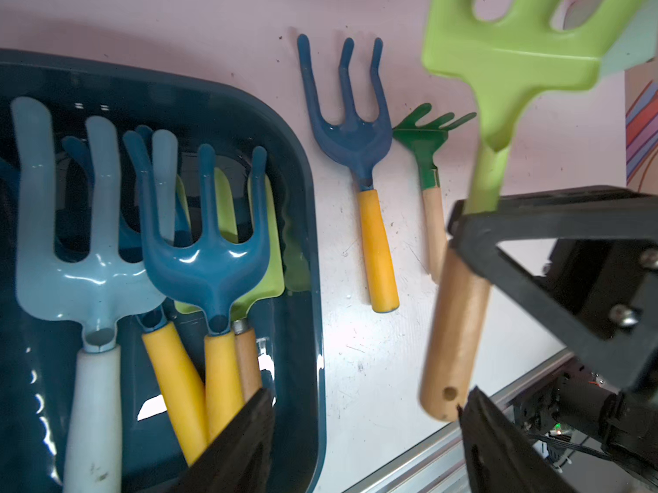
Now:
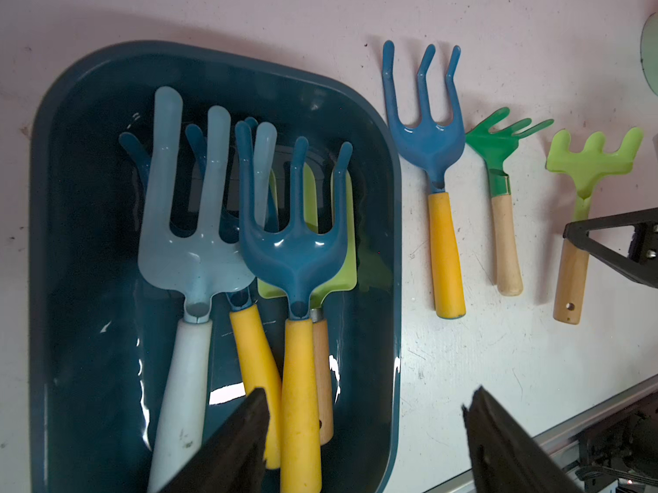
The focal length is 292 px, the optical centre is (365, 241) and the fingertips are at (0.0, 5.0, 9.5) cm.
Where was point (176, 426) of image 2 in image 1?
[85, 461]
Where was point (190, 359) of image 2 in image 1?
[95, 391]
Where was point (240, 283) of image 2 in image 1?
[149, 304]
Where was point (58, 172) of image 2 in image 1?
out of view
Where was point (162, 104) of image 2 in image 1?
[23, 116]
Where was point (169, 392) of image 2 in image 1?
[75, 427]
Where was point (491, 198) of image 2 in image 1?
[422, 190]
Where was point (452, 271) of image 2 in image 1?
[383, 267]
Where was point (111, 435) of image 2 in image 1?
[8, 481]
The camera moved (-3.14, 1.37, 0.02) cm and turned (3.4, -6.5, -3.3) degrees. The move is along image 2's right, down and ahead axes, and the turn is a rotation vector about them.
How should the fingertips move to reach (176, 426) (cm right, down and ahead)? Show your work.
Same point in image 1: (85, 461)
Lens distortion: small
Corrected for the turn = (85, 461) rotated by (-3.4, 6.5, 3.3) degrees = (121, 451)
Disparity in x = 121 - 176 = -55 px
Pixels from centre = 121 - 365 = -244 px
Depth = (focal length * move right - pixels from centre * move ahead) / disparity = (292 * (-3.14) - (-244) * 0.02) / (-55) = (-916.88 - (-4.88)) / (-55) = -912 / (-55) = 16.6 cm
Right of the camera: about -10.8 cm
Down from the camera: about 9.9 cm
From the fingertips = (right, down, depth) - fingertips = (-10.8, 9.9, 16.6) - (0.0, 5.0, 9.5) = (-10.8, 4.9, 7.1) cm
Is that point where the fingertips would close? no
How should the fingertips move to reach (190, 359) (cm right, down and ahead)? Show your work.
Same point in image 1: (95, 391)
Lens distortion: small
Corrected for the turn = (95, 391) rotated by (-3.4, 6.5, 3.3) degrees = (136, 384)
Disparity in x = 136 - 190 = -54 px
Pixels from centre = 136 - 365 = -229 px
Depth = (focal length * move right - pixels from centre * move ahead) / disparity = (292 * (-3.14) - (-229) * 0.02) / (-54) = (-916.88 - (-4.58)) / (-54) = -912.3 / (-54) = 16.9 cm
Right of the camera: about -10.2 cm
Down from the camera: about 6.4 cm
From the fingertips = (right, down, depth) - fingertips = (-10.2, 6.4, 16.9) - (0.0, 5.0, 9.5) = (-10.2, 1.4, 7.4) cm
Is that point where the fingertips would close? no
